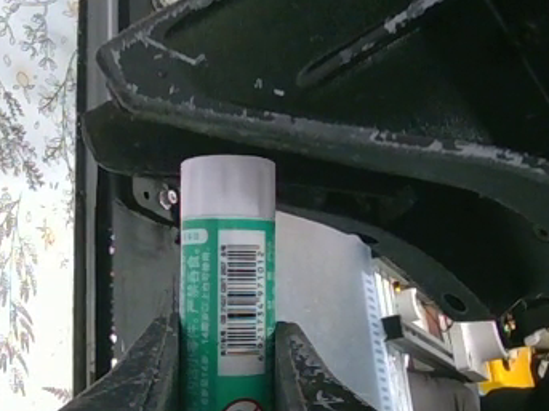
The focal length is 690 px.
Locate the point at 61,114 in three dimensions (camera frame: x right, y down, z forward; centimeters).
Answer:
(-13.3, -5.7, 42.7)

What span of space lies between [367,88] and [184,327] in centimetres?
5.7

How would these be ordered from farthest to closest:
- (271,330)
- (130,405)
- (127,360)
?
1. (271,330)
2. (127,360)
3. (130,405)

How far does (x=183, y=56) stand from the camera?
0.121 m

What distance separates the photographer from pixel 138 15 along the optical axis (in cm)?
52.6

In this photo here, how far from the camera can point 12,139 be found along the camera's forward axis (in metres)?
0.381

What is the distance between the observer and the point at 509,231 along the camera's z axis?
18.2 cm

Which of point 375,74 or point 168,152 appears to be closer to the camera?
point 375,74

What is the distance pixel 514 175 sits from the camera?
12.8cm

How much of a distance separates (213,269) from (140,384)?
3.5 cm

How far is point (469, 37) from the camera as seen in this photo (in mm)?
139

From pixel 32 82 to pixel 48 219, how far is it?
0.087 metres

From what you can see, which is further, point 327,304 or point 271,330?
point 327,304

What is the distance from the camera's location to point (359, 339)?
0.777 m

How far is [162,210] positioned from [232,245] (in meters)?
0.355

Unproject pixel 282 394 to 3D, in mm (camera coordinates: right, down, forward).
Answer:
(1, 30, 108)

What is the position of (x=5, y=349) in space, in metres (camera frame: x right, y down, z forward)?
(-0.134, 0.072, 0.332)

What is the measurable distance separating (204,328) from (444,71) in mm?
68

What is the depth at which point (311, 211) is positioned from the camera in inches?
6.76

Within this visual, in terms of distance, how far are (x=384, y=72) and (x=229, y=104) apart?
0.031 metres

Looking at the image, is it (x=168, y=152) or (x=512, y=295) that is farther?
(x=512, y=295)

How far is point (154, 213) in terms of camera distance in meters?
0.474

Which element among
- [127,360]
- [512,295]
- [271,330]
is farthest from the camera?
[512,295]
